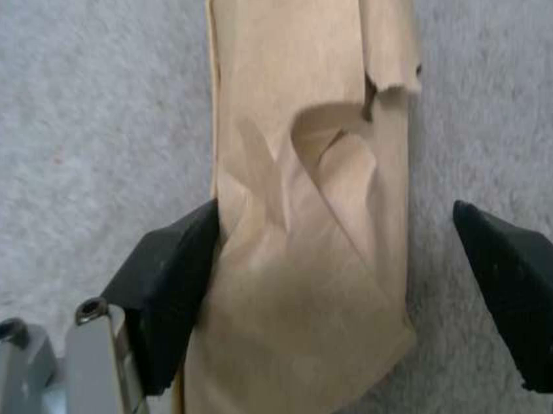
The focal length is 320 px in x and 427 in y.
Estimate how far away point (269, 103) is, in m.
0.107
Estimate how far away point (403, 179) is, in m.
0.119
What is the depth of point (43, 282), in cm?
13.4
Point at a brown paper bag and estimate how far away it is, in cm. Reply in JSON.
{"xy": [311, 207], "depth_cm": 10.0}
